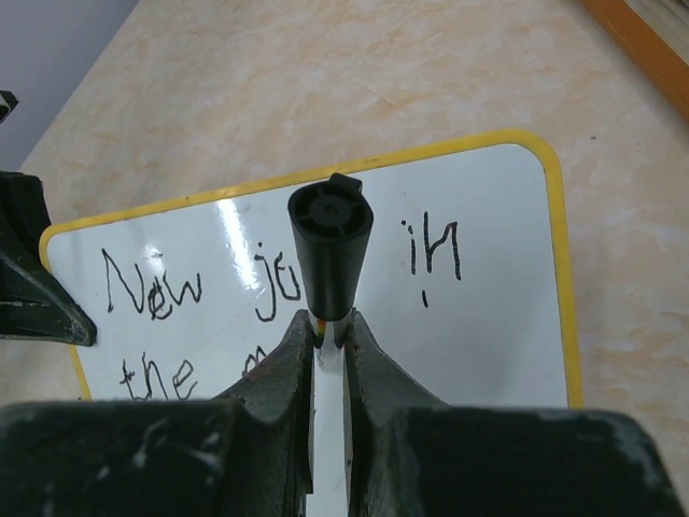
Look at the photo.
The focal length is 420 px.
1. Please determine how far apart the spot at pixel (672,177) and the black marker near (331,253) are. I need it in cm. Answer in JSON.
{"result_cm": 31.1}
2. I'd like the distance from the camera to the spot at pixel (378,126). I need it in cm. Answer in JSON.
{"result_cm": 39.8}
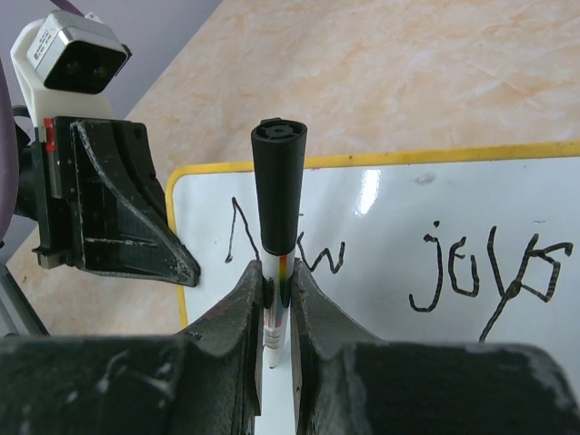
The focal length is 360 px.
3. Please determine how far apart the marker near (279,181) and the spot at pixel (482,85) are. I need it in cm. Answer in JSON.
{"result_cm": 33.3}
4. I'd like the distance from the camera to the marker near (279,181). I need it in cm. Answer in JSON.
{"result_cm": 8.5}
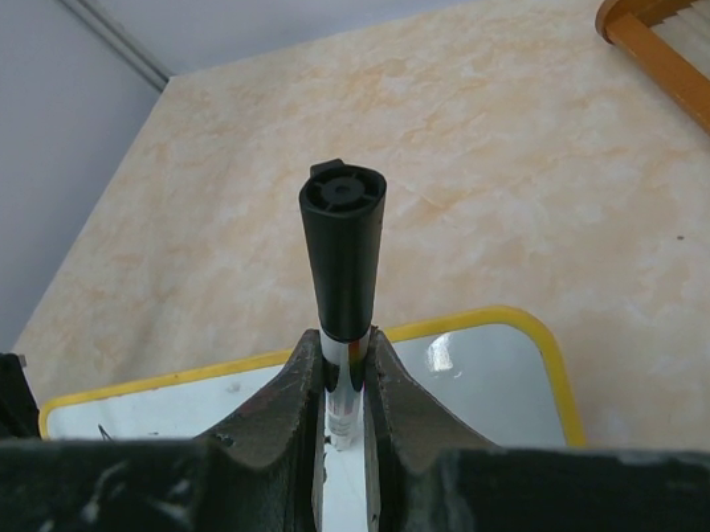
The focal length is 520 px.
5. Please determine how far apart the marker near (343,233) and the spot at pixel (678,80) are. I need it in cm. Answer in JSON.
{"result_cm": 35.1}
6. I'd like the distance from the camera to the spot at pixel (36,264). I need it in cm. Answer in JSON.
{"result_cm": 75.0}
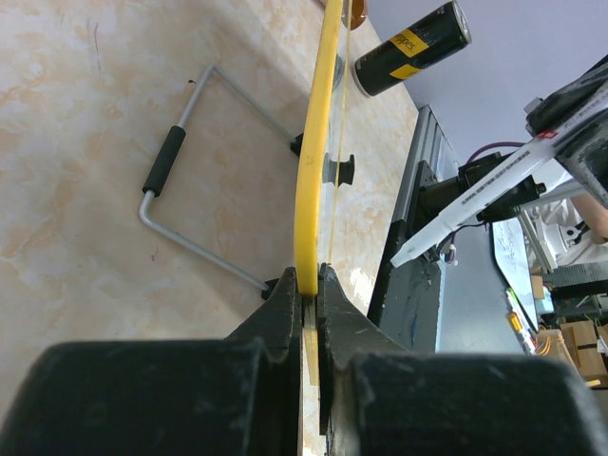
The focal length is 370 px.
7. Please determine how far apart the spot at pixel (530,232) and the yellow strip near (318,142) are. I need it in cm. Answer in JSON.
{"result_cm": 146.4}
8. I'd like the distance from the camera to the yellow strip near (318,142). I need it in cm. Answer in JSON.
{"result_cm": 9.8}
